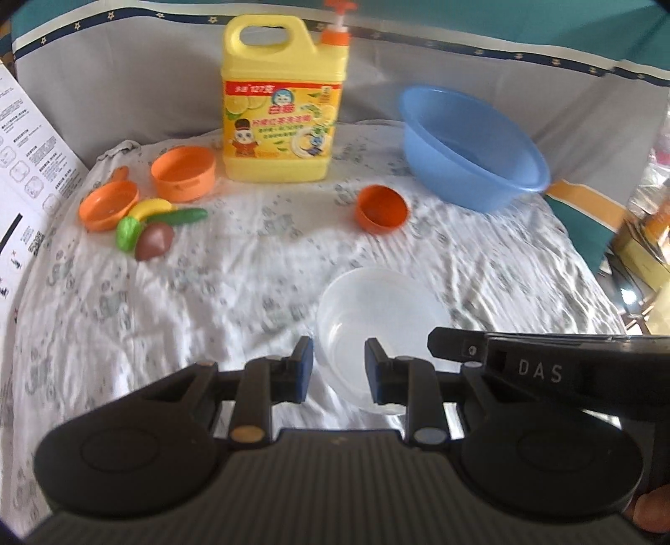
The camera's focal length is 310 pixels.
Question: depth of the point at (x=209, y=171)
Answer in a sentence.
Answer: The point at (x=209, y=171) sits 36.2 cm from the camera.

Question: Is the point at (x=351, y=164) nearer than 34 cm to the camera or not? Return a boolean.
Answer: false

Question: Which one's further back, the point at (x=161, y=167) or the point at (x=382, y=109)? Answer in a sentence.
Answer: Of the point at (x=161, y=167) and the point at (x=382, y=109), the camera is farther from the point at (x=382, y=109).

Question: Please compute the straight-line distance between the point at (x=217, y=35) and the point at (x=351, y=164). Answer in a sentence.
Answer: The Euclidean distance from the point at (x=217, y=35) to the point at (x=351, y=164) measures 31.5 cm.

Question: So how far away from us is the point at (x=217, y=35) in this picture? Answer in a sentence.
Answer: The z-distance from the camera to the point at (x=217, y=35) is 36.5 cm.

Question: Estimate the camera's range to the point at (x=512, y=67). Answer in a sentence.
Answer: The distance between the lens and the point at (x=512, y=67) is 43.4 cm.

